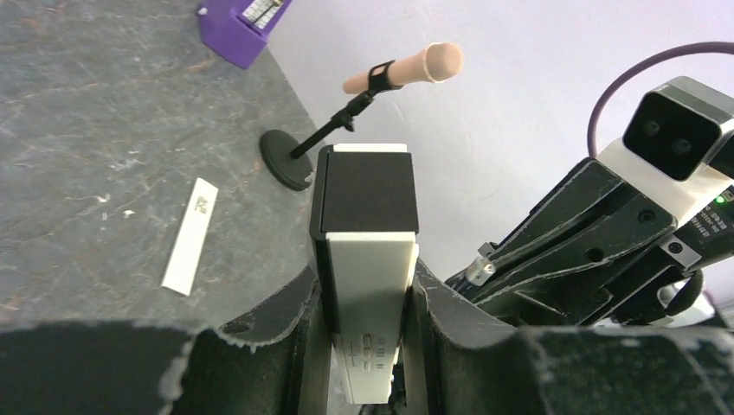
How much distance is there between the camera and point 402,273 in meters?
0.090

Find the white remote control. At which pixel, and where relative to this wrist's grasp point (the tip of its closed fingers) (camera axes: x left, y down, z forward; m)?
[370,268], offset (-0.002, -0.005, -0.062)

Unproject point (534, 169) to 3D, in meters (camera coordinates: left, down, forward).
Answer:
(-0.326, -0.076, 0.749)

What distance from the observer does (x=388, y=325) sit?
0.112 m

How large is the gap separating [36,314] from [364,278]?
0.303 metres

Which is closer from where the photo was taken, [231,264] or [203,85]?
[231,264]

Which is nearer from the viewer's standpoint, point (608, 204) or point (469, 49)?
point (608, 204)

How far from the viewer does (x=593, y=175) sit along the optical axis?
211 millimetres

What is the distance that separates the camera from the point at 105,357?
0.032 m

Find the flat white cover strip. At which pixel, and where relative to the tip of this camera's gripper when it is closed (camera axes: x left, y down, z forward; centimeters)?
(190, 235), offset (19.7, 1.1, 25.7)

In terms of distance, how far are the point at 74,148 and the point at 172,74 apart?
0.207 meters

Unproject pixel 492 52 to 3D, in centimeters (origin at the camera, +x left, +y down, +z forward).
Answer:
(-23.3, -30.1, 71.8)

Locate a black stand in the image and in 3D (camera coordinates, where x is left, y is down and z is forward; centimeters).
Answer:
(286, 161), at (14.3, -7.7, 61.9)

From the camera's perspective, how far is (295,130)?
2.397 ft

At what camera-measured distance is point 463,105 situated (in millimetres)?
757

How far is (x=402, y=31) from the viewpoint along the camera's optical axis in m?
0.757

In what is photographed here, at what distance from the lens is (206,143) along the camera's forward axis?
0.500 metres

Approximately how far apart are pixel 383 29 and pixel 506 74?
0.267 m

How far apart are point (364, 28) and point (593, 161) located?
67.6 cm

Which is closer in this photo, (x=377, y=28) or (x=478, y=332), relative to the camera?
(x=478, y=332)
